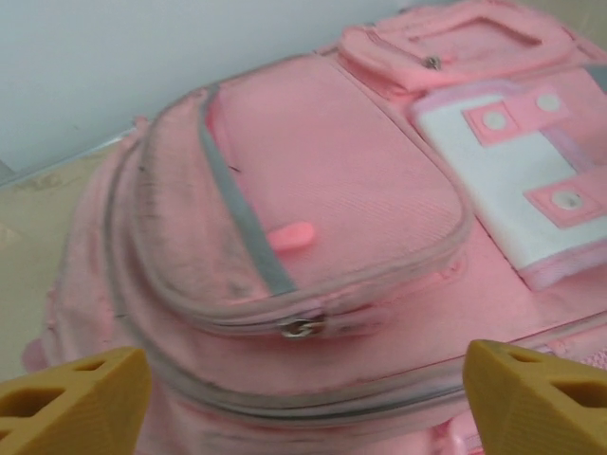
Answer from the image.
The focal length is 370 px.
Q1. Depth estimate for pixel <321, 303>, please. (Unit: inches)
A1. Roughly 5.5 in.

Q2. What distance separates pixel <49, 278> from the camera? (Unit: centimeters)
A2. Depth: 31.4 cm.

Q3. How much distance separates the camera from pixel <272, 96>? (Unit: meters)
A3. Maybe 0.249 m.

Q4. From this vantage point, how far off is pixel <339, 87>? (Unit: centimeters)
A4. Somewhere near 24.4 cm.

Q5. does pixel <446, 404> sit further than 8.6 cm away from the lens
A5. yes

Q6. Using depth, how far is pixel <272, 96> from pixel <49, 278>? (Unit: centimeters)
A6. Close to 24.4 cm.

